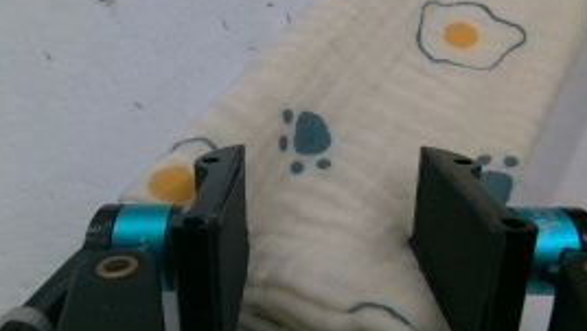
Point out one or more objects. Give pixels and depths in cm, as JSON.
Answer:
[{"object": "cloth", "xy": [393, 121], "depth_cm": 11.7}]

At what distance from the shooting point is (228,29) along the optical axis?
0.485 ft

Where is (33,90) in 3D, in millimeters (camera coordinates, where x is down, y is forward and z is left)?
(-21, 130, 72)

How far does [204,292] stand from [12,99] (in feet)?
0.307

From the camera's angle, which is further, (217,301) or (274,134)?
(274,134)

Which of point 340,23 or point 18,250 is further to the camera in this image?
point 340,23

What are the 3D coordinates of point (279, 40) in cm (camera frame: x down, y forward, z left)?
(-3.4, 12.9, 0.4)

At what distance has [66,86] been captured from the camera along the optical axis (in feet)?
0.433

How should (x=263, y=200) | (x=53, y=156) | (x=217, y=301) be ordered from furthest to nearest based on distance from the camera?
(x=53, y=156) → (x=263, y=200) → (x=217, y=301)

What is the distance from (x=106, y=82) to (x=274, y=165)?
0.206 feet

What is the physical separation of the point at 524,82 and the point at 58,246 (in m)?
0.127

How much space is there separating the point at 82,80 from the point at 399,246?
9.8 cm

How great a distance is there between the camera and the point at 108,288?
63mm

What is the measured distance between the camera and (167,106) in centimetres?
13.2

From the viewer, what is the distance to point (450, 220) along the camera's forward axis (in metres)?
0.082

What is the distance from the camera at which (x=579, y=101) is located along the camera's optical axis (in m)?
0.148

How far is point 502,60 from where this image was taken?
0.440 feet

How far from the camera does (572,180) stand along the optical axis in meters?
0.134
